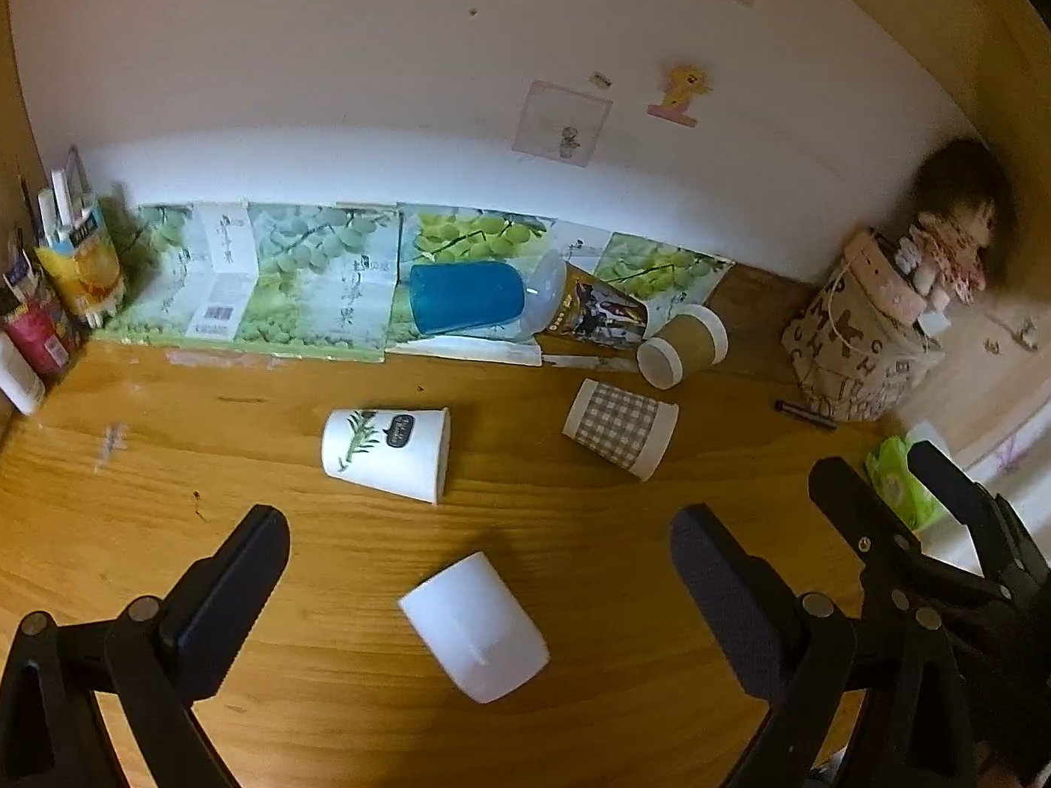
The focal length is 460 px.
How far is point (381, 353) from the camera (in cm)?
42.0
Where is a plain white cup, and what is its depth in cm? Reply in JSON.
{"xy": [475, 627], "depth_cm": 24.9}
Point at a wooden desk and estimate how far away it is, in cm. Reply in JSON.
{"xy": [296, 717], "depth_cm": 23.2}
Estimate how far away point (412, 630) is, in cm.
28.7
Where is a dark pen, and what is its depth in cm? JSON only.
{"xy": [804, 411], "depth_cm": 46.3}
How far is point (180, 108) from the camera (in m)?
0.29
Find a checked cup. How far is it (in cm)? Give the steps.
Location: (621, 429)
Edges: (607, 461), (631, 392)
Span in pixels = sqrt((631 - 607)^2 + (461 - 392)^2) = 73 px
Physical span: about 5.9 cm
Distance from the camera = focal length * physical span / span in pixels = 460 * 5.9 / 73 = 37.2 cm
